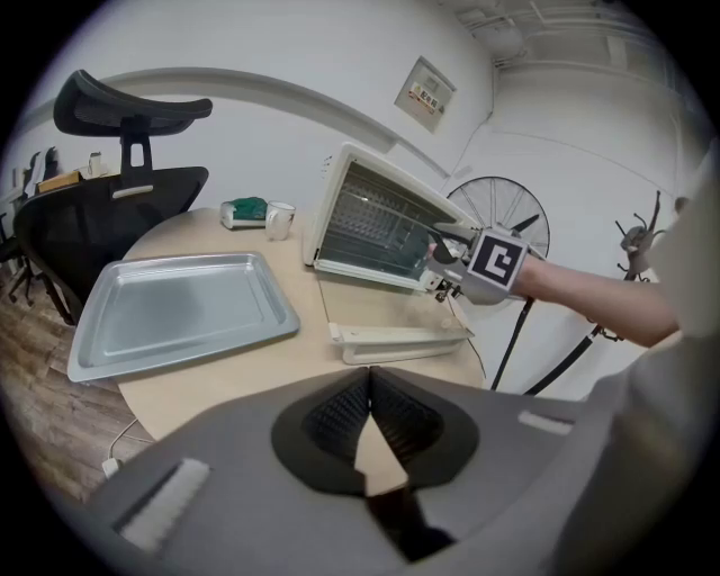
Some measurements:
- estimated depth of the spot at pixel (286,394): 6.8 cm
- farther item, the spot at pixel (245,309) vs the spot at pixel (282,366): the spot at pixel (245,309)
- measured depth of the spot at pixel (509,195): 72.8 cm
